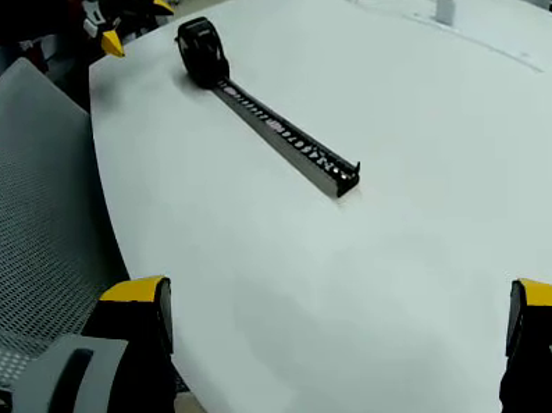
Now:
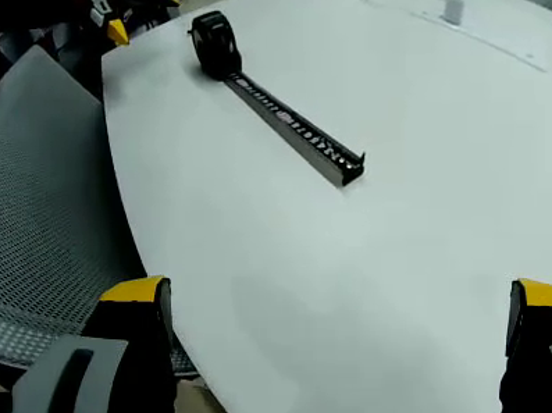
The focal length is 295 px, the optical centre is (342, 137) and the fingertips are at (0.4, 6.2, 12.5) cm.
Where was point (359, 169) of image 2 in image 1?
[354, 179]
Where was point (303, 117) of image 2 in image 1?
[294, 125]
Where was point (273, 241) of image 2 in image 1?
[266, 255]
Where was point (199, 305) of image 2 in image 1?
[193, 319]
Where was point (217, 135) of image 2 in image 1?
[206, 146]
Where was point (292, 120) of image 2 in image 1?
[283, 128]
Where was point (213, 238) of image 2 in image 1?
[204, 252]
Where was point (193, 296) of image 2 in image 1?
[186, 311]
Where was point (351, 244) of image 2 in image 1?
[348, 256]
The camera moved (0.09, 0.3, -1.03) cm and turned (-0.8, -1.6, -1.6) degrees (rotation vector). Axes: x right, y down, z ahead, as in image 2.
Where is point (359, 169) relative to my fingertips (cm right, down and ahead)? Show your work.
Same point in image 1: (354, 179)
Lens distortion: small
Corrected for the turn = (354, 179) rotated by (0.8, 1.6, 1.6) degrees = (361, 175)
Parallax in y = 175 - 169 = 6 px, too small to triangulate
Estimated depth ≈ 23.8 cm
Right of the camera = (x - centre x) · depth / focal length = (359 - 342) · 23.8 / 295 = 1.4 cm
Down from the camera = (y - centre y) · depth / focal length = (169 - 137) · 23.8 / 295 = 2.6 cm
From the fingertips = (right, down, depth) - fingertips = (1.4, 2.6, 23.8) - (0.4, 6.2, 12.5) = (1.0, -3.6, 11.3) cm
Is that point where the fingertips would close? no
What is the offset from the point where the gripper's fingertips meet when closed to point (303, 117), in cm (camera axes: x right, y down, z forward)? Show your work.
Same point in image 1: (294, 125)
Lens distortion: small
Corrected for the turn = (294, 125) rotated by (0.8, 1.6, 1.6) degrees = (303, 120)
Parallax in y = 120 - 117 = 3 px, too small to triangulate
Estimated depth ≈ 28.4 cm
Right of the camera = (x - centre x) · depth / focal length = (303 - 342) · 28.4 / 295 = -3.8 cm
Down from the camera = (y - centre y) · depth / focal length = (117 - 137) · 28.4 / 295 = -1.9 cm
From the fingertips = (right, down, depth) - fingertips = (-3.8, -1.9, 28.4) - (0.4, 6.2, 12.5) = (-4.2, -8.1, 15.9) cm
Is that point where the fingertips would close? no
